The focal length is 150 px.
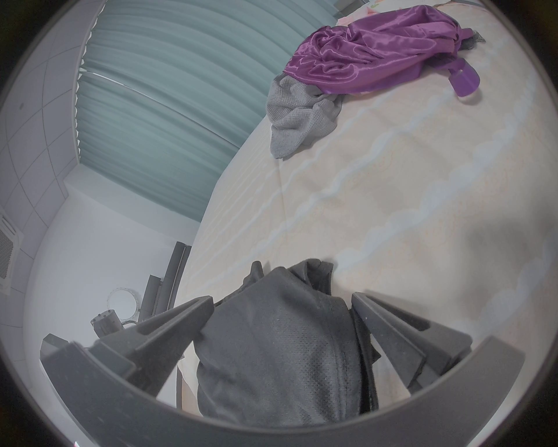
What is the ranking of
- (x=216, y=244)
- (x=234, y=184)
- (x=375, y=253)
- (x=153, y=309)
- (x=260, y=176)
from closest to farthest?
(x=375, y=253), (x=260, y=176), (x=216, y=244), (x=234, y=184), (x=153, y=309)

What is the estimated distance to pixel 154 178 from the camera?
5.532 ft

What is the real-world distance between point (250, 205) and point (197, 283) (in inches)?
14.11

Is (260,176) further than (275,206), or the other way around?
(260,176)

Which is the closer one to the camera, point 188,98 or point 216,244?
point 216,244

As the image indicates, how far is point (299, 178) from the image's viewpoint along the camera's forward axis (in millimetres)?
210

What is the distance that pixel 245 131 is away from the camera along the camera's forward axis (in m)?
1.340

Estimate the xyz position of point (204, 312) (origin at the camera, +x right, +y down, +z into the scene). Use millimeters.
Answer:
(-44, 53, 77)

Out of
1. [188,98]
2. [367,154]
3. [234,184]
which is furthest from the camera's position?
[188,98]

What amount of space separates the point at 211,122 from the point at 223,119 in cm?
13.0

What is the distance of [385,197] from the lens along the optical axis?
3.96 inches

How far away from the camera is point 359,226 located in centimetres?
11.1

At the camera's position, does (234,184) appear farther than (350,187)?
Yes

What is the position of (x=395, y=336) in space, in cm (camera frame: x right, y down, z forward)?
(5.1, 4.9, 4.5)

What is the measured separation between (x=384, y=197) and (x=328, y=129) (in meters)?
0.149

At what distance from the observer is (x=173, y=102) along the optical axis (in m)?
1.013

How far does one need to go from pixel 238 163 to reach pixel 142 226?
2.180 metres

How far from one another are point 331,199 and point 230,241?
269mm

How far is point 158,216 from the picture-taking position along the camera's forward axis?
202.5 centimetres

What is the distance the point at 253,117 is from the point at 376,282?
1.576m

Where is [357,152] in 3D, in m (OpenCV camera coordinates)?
(0.085, -0.077, 0.141)

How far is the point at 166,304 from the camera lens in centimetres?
162.7

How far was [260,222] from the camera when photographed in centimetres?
25.4
